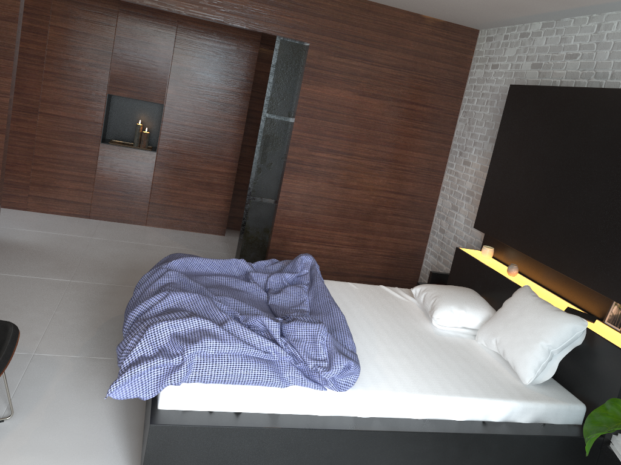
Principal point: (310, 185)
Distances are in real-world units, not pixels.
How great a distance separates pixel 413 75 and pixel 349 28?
715 mm

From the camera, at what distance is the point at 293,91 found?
4616 millimetres

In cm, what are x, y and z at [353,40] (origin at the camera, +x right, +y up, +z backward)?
(36, 123, -455)

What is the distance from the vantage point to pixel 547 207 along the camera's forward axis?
3377 millimetres

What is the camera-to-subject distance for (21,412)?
8.02 ft

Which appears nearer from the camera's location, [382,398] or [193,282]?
[382,398]

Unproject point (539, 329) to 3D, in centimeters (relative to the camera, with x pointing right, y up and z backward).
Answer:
(121, -76, -283)

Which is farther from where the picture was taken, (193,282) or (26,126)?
(26,126)

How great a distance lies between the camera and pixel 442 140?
4941 mm

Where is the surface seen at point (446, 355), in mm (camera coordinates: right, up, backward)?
(740, -932, -2925)

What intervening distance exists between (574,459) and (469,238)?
2.08 m

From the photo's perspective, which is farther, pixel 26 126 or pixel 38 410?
pixel 26 126

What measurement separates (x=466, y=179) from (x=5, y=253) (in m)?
3.81

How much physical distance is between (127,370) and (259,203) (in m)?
2.74

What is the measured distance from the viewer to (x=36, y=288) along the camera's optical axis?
3.71 m

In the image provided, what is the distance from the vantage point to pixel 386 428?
2.31 meters

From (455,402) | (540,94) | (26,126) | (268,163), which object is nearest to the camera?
(455,402)

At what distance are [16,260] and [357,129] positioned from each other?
2945 millimetres

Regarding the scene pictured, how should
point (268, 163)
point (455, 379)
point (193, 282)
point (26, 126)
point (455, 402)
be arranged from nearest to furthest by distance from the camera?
point (455, 402), point (455, 379), point (193, 282), point (268, 163), point (26, 126)

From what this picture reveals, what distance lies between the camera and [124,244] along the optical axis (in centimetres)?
495

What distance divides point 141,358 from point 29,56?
13.3 ft

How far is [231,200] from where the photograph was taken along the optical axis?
5.83 m

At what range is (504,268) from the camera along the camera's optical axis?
374 cm
